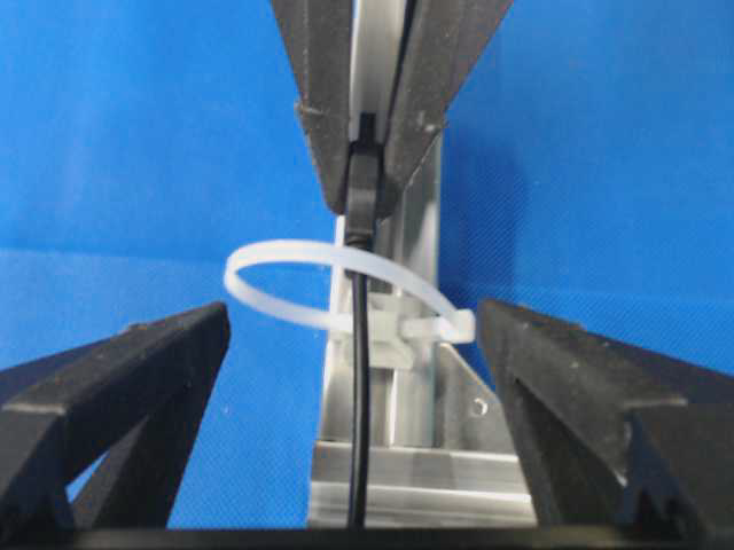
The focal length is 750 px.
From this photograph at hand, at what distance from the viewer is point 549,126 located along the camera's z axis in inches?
10.34

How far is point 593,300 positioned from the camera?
0.24 meters

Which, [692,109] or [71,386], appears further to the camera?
[692,109]

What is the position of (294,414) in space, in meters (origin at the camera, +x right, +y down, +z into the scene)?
(-0.020, 0.038, 0.222)

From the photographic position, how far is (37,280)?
0.24 metres

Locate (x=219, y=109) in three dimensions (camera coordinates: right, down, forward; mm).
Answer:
(-50, -62, 263)

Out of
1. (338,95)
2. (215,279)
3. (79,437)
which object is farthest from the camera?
(215,279)

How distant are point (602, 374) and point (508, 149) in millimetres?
172

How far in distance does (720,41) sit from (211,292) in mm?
209

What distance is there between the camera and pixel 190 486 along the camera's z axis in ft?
0.70

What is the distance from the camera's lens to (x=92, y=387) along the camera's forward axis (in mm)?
94

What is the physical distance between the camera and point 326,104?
0.16 meters

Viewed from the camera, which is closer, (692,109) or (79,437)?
(79,437)

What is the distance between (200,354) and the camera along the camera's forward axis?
138 millimetres

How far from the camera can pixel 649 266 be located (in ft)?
0.80

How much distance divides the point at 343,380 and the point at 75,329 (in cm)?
9.1

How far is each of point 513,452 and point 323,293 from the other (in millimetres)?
79
